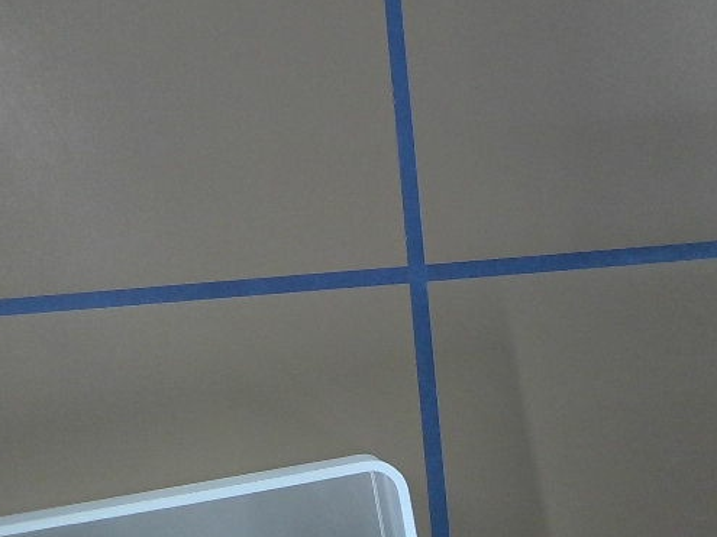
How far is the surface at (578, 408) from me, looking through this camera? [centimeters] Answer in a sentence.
Relative to the camera, the surface at (578, 408) sits at a depth of 37.5 cm.
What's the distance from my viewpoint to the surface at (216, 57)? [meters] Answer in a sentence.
The surface at (216, 57) sits 0.408 m from the camera.
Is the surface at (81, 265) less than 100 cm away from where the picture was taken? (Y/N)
Y
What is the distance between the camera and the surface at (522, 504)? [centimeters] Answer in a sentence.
The estimated depth of the surface at (522, 504) from the camera is 36.8 cm.
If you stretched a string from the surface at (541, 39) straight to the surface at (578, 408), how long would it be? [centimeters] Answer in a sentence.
The segment joining the surface at (541, 39) and the surface at (578, 408) has a length of 21.6 cm.
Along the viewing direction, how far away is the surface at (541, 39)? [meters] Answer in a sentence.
The camera is separated from the surface at (541, 39) by 0.406 m.
